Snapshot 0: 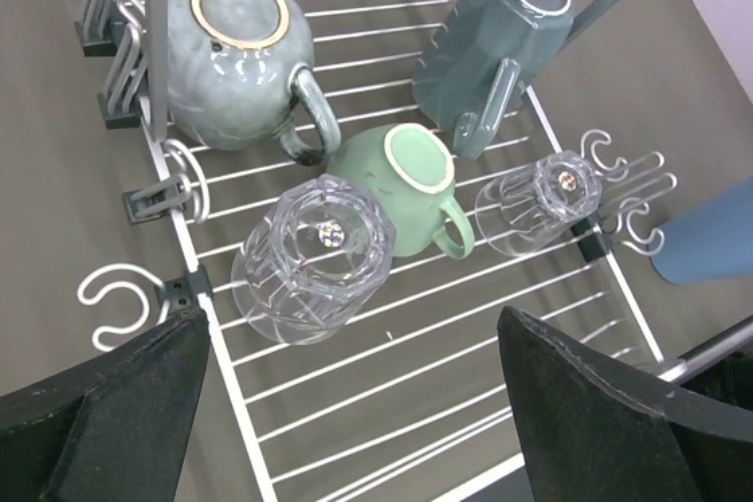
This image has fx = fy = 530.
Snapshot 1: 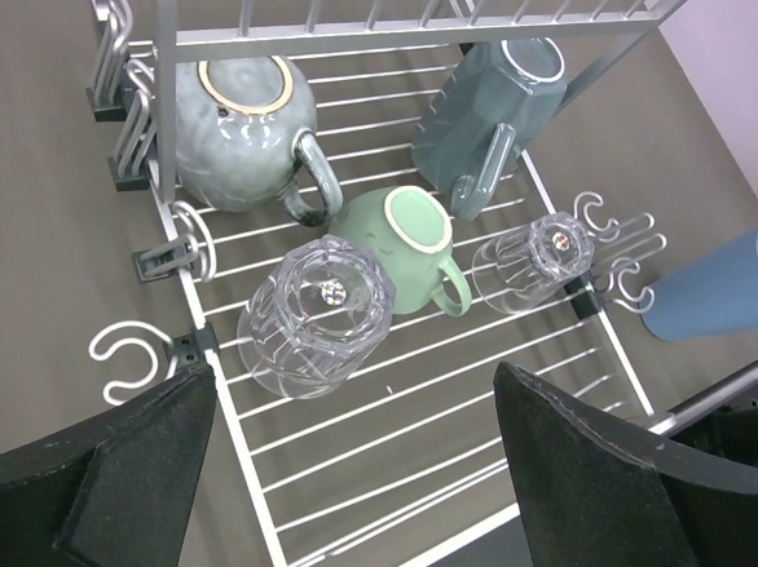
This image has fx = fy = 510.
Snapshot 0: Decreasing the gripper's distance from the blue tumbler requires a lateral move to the right.
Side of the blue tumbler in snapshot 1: right.
